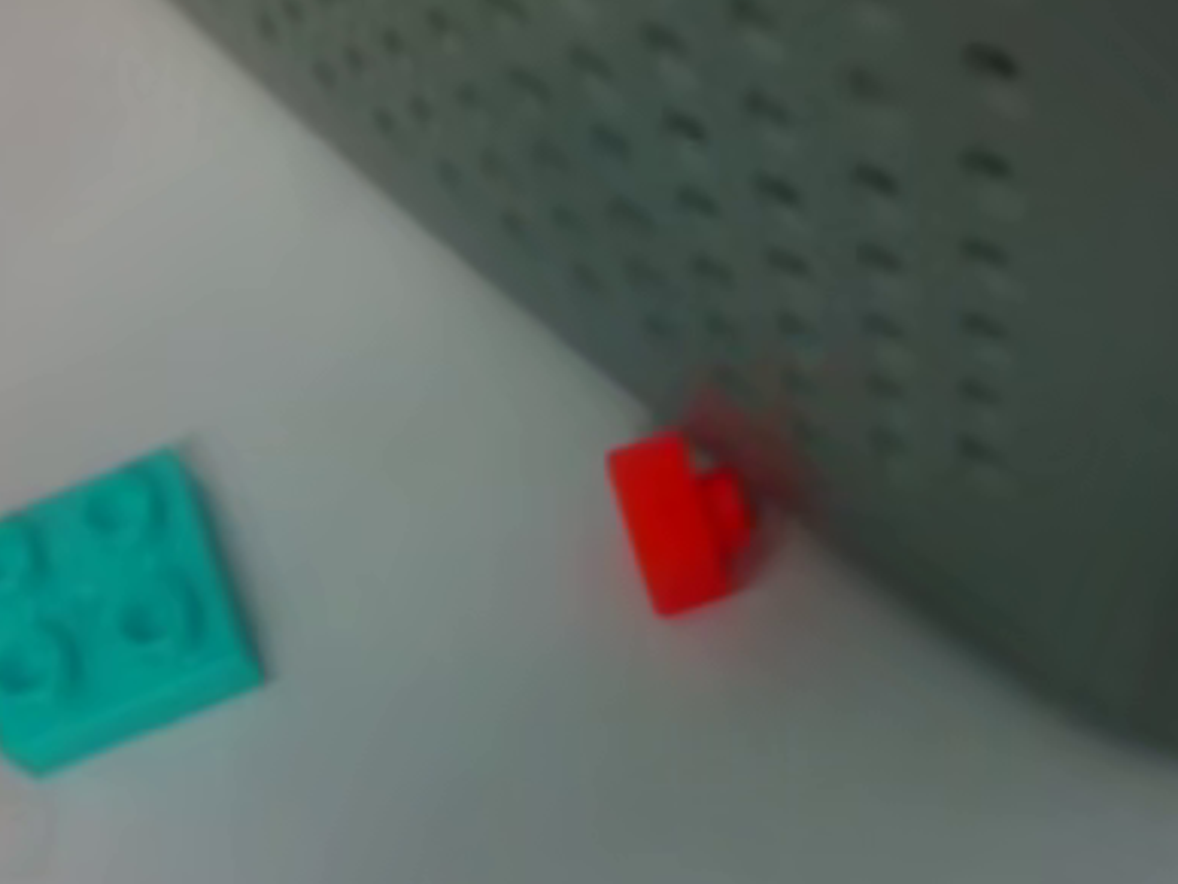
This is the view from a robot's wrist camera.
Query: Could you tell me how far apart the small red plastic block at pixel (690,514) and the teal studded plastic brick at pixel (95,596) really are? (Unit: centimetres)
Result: The distance separating the small red plastic block at pixel (690,514) and the teal studded plastic brick at pixel (95,596) is roughly 7.4 centimetres.
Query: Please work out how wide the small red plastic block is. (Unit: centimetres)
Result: Width-wise, the small red plastic block comes in at 1.5 centimetres.
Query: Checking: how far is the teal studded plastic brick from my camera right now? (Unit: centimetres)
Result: The teal studded plastic brick sits 22.6 centimetres from the camera.
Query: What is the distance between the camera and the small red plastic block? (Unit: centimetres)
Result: Along the camera's viewing axis, the small red plastic block is 21.3 centimetres out.
